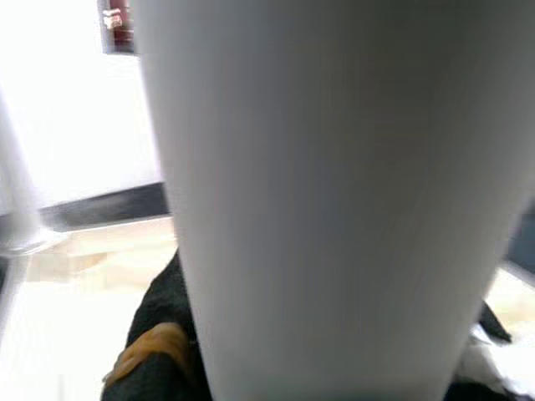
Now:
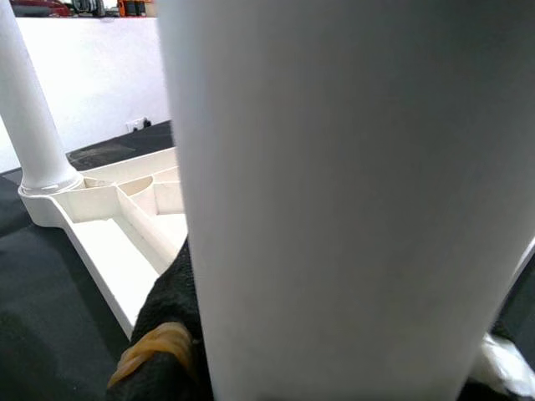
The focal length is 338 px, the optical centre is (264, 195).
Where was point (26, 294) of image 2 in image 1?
out of view
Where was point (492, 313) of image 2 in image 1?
on the gripper
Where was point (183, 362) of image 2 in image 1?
on the gripper
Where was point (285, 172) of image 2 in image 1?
out of view
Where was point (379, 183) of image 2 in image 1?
out of view
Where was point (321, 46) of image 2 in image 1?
out of view
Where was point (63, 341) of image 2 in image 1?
out of view
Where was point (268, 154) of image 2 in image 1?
out of view
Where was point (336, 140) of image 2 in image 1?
out of view
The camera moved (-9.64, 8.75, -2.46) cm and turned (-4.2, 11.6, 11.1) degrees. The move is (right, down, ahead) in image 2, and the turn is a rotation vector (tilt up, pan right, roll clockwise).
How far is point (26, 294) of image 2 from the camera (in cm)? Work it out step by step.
In image 1: out of view, so can't triangulate
Estimated depth: about 28.0 cm
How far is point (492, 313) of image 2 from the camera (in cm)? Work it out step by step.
In image 1: it moves with the camera, so can't triangulate
Estimated depth: about 6.1 cm
